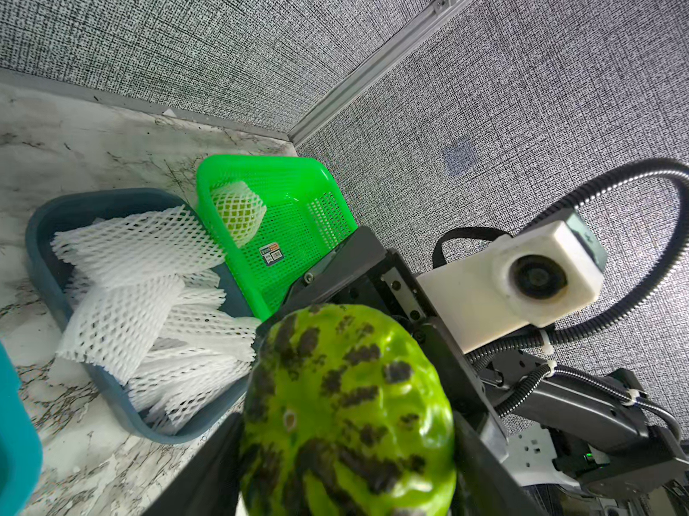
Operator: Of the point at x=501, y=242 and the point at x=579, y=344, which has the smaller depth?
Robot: point at x=501, y=242
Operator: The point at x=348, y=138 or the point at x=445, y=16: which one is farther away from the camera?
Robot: point at x=348, y=138
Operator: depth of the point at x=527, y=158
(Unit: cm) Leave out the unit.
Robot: 63.4
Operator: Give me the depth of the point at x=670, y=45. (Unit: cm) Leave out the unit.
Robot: 52.2
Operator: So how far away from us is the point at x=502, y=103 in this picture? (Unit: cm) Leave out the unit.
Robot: 63.1
